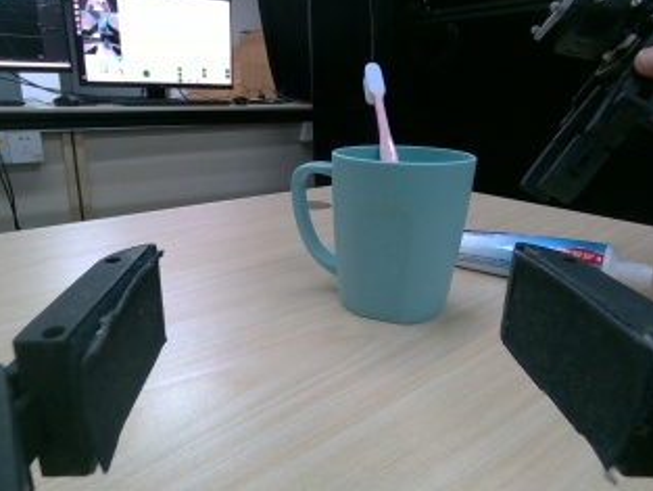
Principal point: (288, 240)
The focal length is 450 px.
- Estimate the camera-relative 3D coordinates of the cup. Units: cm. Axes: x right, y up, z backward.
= (6.1, 2.3, -24.9)
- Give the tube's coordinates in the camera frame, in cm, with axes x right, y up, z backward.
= (15.5, -0.4, -35.6)
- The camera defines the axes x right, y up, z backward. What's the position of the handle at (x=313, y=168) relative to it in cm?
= (1.7, 4.8, -30.2)
